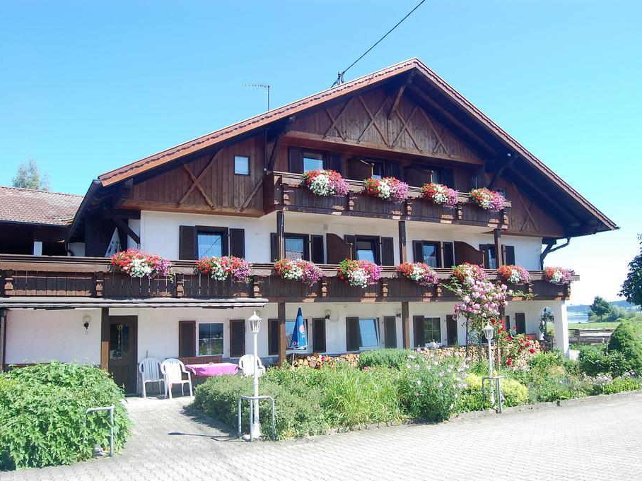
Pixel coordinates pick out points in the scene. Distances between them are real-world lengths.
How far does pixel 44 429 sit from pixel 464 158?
19.7m

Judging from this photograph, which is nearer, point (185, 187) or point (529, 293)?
point (185, 187)

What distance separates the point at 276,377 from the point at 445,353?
10.1 metres

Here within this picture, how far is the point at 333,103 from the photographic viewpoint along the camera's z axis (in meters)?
21.9

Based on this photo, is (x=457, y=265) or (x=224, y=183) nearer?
(x=224, y=183)

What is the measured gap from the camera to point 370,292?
69.4 ft

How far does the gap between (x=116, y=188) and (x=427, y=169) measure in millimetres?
12638

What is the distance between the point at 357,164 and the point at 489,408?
11254mm

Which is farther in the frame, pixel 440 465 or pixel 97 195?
pixel 97 195

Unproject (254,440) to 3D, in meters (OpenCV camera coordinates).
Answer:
(-1.24, 3.71, 11.17)

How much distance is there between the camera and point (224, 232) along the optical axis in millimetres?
20401

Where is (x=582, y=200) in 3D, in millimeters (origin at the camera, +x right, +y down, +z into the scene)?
(11550, -1784, 26359)

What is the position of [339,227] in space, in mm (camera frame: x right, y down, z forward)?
(714, -513, 22835)

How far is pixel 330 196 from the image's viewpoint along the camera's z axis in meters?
20.5

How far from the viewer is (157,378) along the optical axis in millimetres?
18178

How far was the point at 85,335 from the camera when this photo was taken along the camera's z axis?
58.8ft

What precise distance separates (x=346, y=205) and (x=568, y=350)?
13283mm

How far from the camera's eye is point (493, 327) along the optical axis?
18.8 meters

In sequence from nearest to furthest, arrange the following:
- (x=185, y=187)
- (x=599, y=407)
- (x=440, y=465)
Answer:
(x=440, y=465)
(x=599, y=407)
(x=185, y=187)

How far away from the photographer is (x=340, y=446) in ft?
35.5

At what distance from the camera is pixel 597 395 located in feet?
56.3

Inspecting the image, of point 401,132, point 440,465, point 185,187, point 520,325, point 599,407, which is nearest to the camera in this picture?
point 440,465

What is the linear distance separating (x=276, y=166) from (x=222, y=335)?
6.11m
